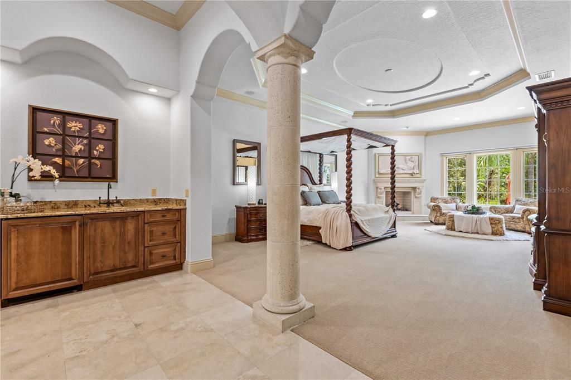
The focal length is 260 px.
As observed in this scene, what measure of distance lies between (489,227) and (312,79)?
535 centimetres

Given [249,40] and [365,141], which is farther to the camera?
[365,141]

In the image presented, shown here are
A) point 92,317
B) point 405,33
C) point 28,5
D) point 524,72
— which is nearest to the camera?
point 92,317

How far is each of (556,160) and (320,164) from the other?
18.9 ft

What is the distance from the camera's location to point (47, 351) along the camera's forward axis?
185 cm

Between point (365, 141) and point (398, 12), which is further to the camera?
point (365, 141)

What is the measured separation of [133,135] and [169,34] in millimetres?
1540

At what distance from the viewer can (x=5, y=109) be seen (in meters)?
2.86

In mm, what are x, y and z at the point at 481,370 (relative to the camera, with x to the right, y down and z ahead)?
(1233, 1135, 1661)

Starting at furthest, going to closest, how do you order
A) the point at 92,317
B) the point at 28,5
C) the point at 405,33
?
the point at 405,33, the point at 28,5, the point at 92,317

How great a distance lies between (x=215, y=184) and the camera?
5500 millimetres

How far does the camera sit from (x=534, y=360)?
1.75m

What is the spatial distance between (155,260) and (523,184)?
31.3 feet

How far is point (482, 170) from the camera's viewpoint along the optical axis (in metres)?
8.43

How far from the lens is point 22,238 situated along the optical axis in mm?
2543

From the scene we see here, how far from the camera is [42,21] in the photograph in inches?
111

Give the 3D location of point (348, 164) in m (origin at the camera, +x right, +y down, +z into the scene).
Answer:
(1.26, -0.52, 5.26)

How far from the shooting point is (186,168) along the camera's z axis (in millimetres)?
3672

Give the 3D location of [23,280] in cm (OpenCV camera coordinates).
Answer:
(-255, 88, 257)

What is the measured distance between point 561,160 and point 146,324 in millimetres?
3913

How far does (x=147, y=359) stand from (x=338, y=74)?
16.9 ft

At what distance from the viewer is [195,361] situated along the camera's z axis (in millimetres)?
1745

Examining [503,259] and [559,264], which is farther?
[503,259]
